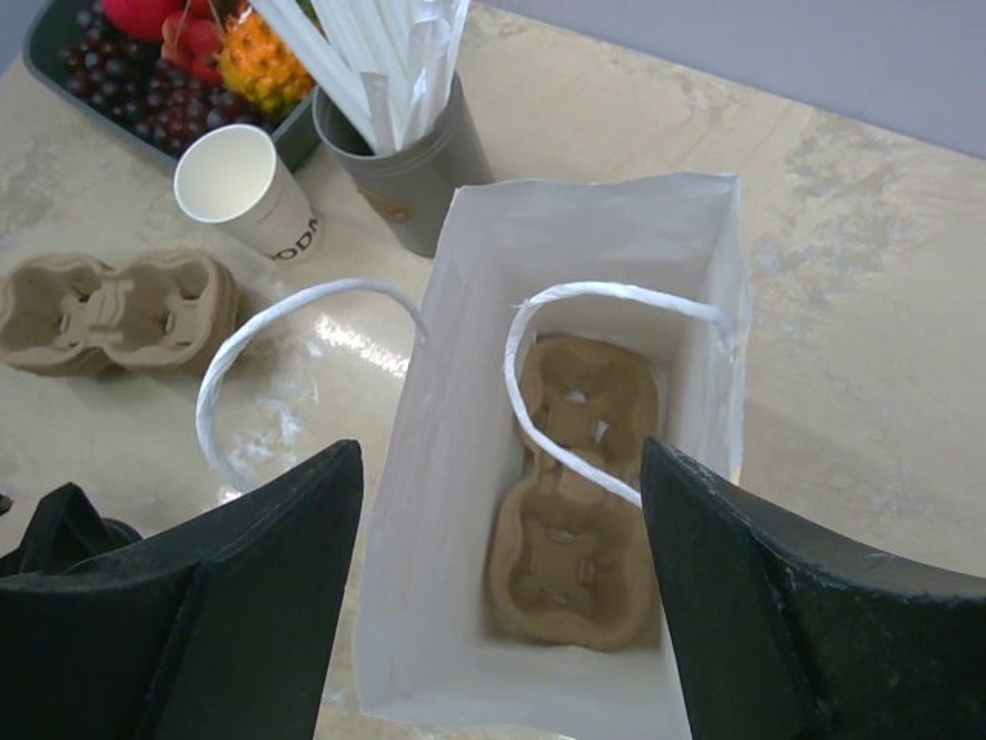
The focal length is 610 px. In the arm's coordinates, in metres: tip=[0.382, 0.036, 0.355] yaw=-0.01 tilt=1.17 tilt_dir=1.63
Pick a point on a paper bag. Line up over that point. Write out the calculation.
Paper bag: at (436, 663)
Where the gripper would land: (572, 522)
Gap right in the picture ≈ -0.058 m
Gap up in the picture ≈ -0.074 m
Picture right, in the arm's axes = (cos(yaw), sin(yaw)) = (cos(-0.01), sin(-0.01)) = (1.000, -0.010)
Picture up, in the arm's axes = (-sin(yaw), cos(yaw)) = (0.010, 1.000)
Move = gap right × picture right + gap up × picture up = -0.058 × (1.000, -0.010) + (-0.074) × (0.010, 1.000) = (-0.059, -0.073) m
New position = tip + move = (0.382, 0.036) + (-0.059, -0.073) = (0.323, -0.037) m
Length of the move = √((-0.059)² + (-0.073)²) = 0.094 m
Already lined up (within 0.02 m)? 0.094 ≥ 0.02, so no
